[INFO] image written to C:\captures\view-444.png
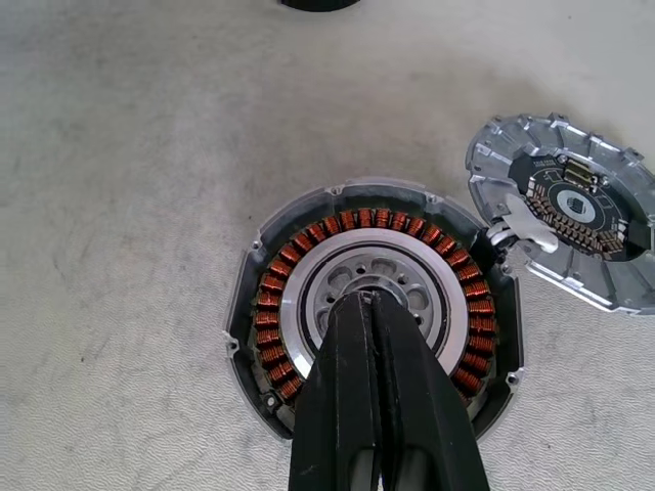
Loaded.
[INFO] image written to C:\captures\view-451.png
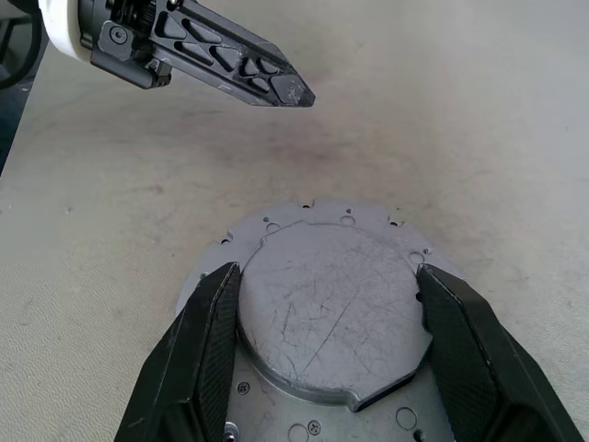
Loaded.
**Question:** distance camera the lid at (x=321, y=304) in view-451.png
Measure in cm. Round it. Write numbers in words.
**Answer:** Ten centimetres

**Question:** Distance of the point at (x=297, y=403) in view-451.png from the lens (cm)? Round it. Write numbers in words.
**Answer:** Nine centimetres

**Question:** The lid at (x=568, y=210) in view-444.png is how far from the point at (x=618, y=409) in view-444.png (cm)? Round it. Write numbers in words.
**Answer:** Seven centimetres

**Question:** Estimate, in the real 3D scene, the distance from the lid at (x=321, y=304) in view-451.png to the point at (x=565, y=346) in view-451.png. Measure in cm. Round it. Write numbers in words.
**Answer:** Eight centimetres

